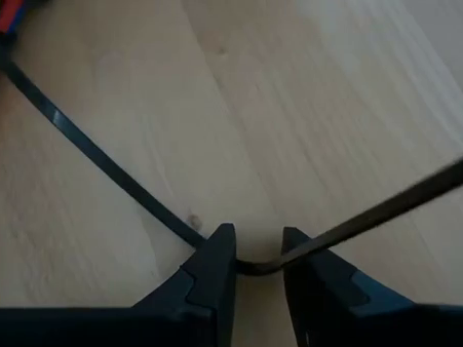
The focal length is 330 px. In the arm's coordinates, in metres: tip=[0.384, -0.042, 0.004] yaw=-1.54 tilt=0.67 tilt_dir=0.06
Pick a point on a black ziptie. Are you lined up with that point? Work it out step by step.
Black ziptie: at (87, 144)
Spot straight below the gripper: (254, 244)
Offset right in the image ≈ -0.060 m
Offset up in the image ≈ 0.035 m
Image right, in the arm's axes = (cos(yaw), sin(yaw)) = (cos(-1.54), sin(-1.54)) = (0.031, -1.000)
Image up, in the arm's axes = (-sin(yaw), cos(yaw)) = (1.000, 0.031)
Move = offset right × image right + offset up × image up = -0.060 × (0.031, -1.000) + 0.035 × (1.000, 0.031) = (0.033, 0.061) m
New position = tip + move = (0.384, -0.042) + (0.033, 0.061) = (0.417, 0.019) m
Length of the move = √(0.033² + 0.061²) = 0.069 m
Lined up (within 0.02 m)? 0.069 ≥ 0.02, so no
